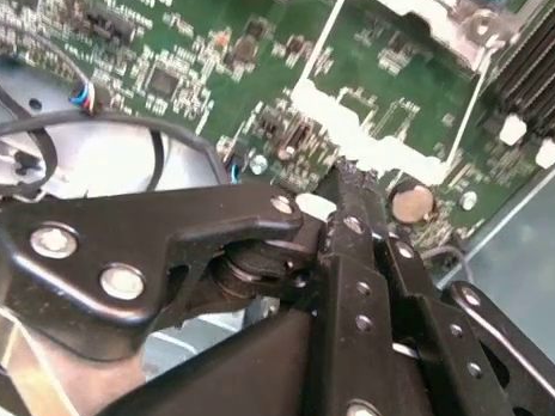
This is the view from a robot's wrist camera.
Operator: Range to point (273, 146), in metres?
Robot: 0.215m
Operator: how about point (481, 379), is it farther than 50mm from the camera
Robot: Yes
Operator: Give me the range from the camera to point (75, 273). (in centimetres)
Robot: 6.7cm
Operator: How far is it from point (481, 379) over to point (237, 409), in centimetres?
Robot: 4.4cm
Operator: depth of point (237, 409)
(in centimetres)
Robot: 6.2cm
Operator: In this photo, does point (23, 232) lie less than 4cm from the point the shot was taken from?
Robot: No
